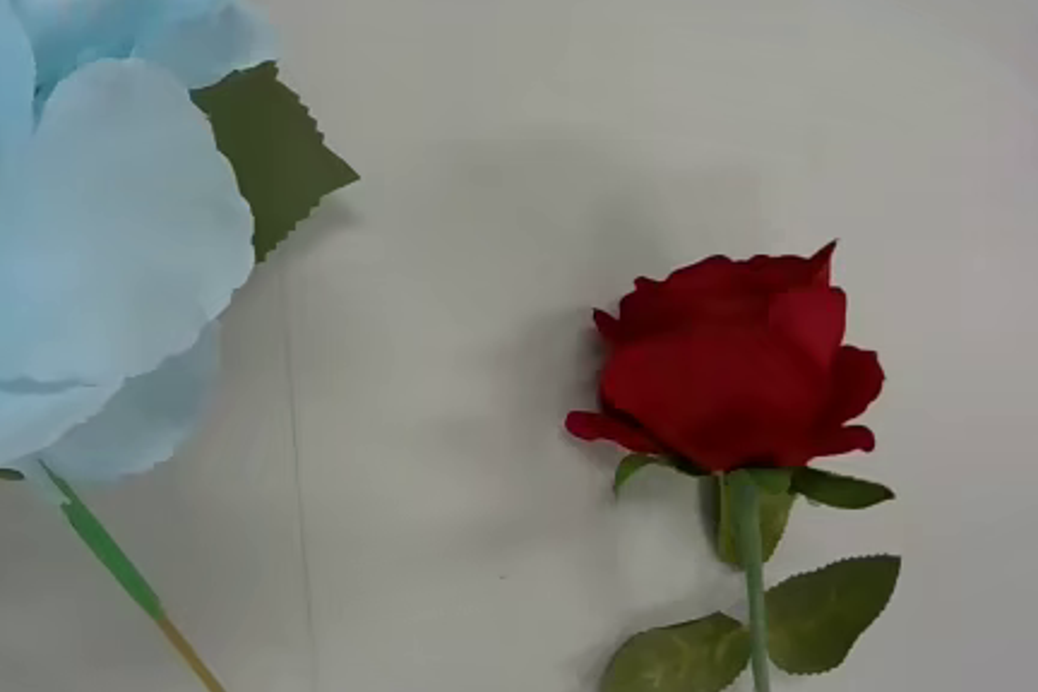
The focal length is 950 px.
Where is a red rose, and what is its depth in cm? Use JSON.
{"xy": [714, 361], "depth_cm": 25.9}
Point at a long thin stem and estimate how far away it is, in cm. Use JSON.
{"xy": [748, 527], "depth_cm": 30.8}
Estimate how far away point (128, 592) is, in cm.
23.9
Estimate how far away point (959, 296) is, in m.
0.396
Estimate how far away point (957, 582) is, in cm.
38.2
